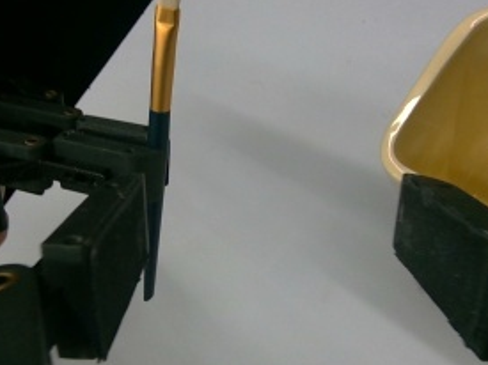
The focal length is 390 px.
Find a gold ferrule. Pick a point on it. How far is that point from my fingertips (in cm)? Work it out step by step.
Where the fingertips would meet: at (267, 195), depth ≈ 11.2 cm
Gold ferrule: at (165, 16), depth ≈ 11.8 cm
Ahead = object depth - fingertip depth = 11.8 - 11.2 = 0.6 cm
Right of the fingertips ≈ -3.1 cm
Down from the fingertips ≈ -5.5 cm
Straight-line distance = √(ahead² + right² + down²) = √(0.6² + (-3.1)² + (-5.5)²) = 6.3 cm
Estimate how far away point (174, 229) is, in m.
0.337
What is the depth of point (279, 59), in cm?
35.3
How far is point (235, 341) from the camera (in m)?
0.267
